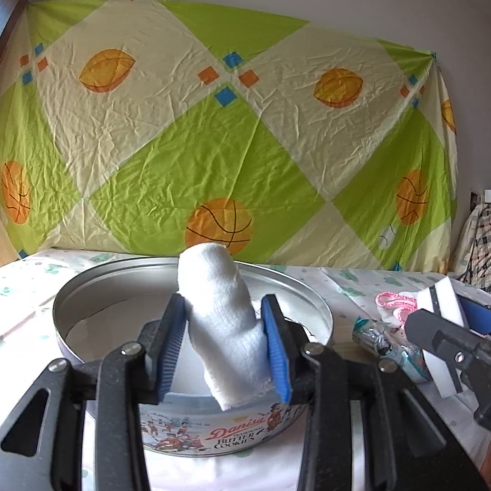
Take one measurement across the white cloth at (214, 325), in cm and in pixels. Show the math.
Real size ~ 3.1 cm
Endpoints: (189, 335), (254, 311)
Size in the image = sqrt((254 - 189)**2 + (335 - 311)**2) = 69 px
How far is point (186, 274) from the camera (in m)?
0.12
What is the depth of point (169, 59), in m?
0.46
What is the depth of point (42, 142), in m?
0.47
